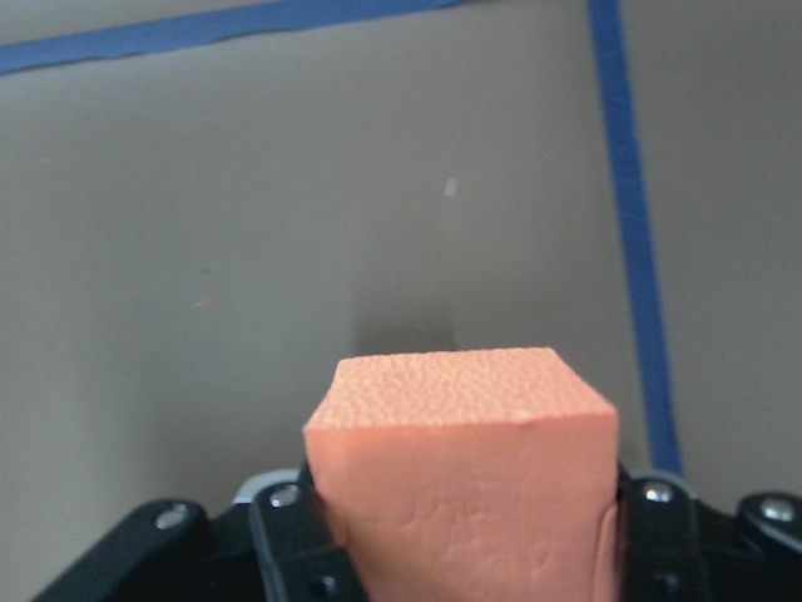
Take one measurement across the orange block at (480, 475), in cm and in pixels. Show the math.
Actual size ≈ 5.8 cm
Opposite edges: (313, 475), (615, 475)
Size in pixels = 615 - 313 = 302 px
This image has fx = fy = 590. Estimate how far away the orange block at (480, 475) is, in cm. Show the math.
Depth = focal length * actual size / size in pixels = 590 * 5.8 / 302 = 11.3 cm
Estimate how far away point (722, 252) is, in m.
0.19
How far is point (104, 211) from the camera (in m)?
0.19
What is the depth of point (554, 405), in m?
0.12
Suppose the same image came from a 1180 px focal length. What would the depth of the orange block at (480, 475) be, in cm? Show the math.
Depth = focal length * actual size / size in pixels = 1180 * 5.8 / 302 = 22.7 cm
